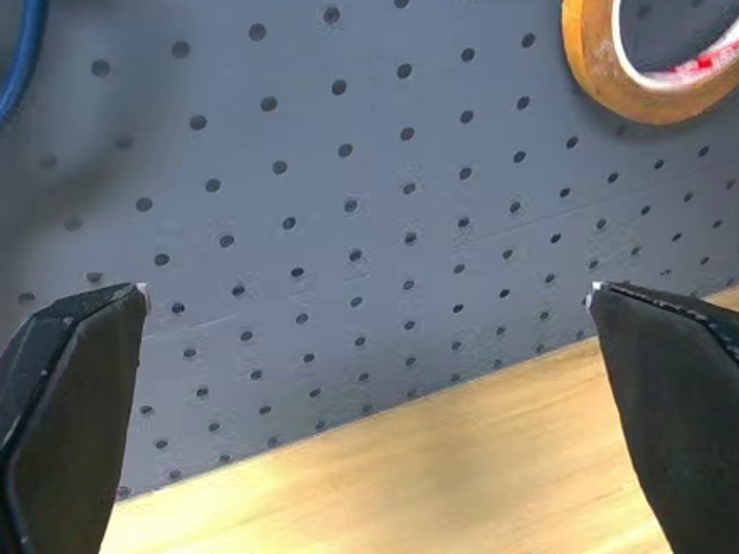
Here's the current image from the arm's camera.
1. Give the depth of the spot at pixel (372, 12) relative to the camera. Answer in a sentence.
The spot at pixel (372, 12) sits about 22.9 cm away.
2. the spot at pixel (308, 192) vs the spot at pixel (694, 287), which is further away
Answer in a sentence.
The spot at pixel (694, 287) is farther.
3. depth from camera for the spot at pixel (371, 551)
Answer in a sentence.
The spot at pixel (371, 551) sits about 28.0 cm away.
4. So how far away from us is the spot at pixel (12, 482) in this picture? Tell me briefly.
Roughly 6.0 cm from the viewpoint.
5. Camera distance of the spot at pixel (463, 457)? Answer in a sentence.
The depth is 31.1 cm.
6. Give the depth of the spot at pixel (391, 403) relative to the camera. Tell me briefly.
Estimated at 35.5 cm.
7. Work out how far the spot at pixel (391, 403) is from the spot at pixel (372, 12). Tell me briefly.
20.4 cm
